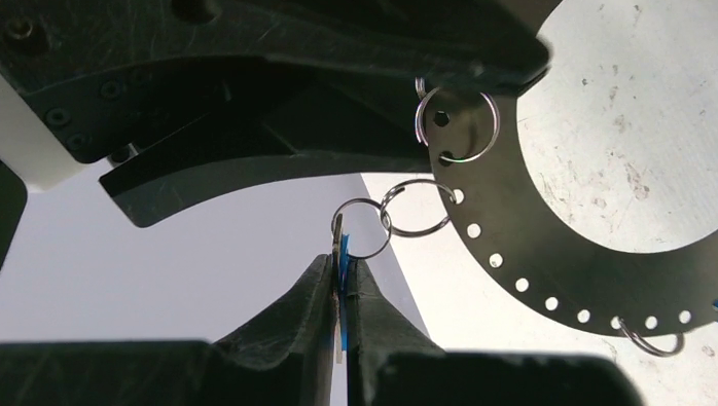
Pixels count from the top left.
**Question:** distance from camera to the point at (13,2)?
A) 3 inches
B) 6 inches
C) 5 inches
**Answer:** A

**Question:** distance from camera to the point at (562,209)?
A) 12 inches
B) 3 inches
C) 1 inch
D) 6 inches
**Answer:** A

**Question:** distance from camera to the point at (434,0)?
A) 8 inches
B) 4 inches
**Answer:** B

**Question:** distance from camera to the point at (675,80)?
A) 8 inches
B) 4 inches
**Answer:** A

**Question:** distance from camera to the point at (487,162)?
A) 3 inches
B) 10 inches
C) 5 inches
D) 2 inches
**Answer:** C

